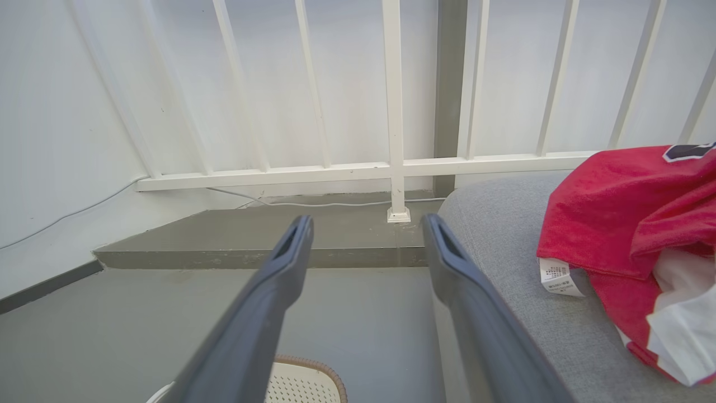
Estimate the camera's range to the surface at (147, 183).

87.0cm.

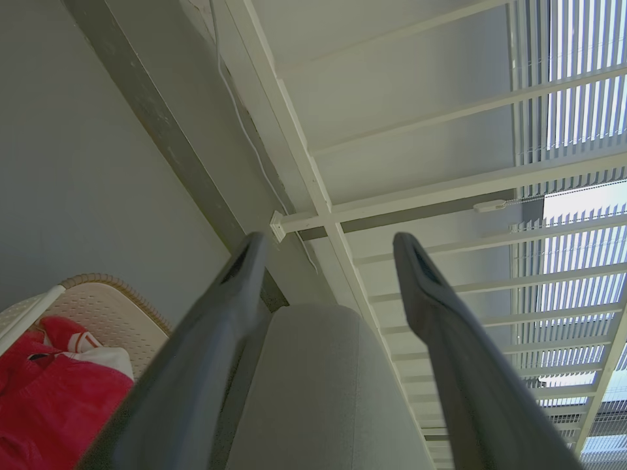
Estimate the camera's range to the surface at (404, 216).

108.1cm.

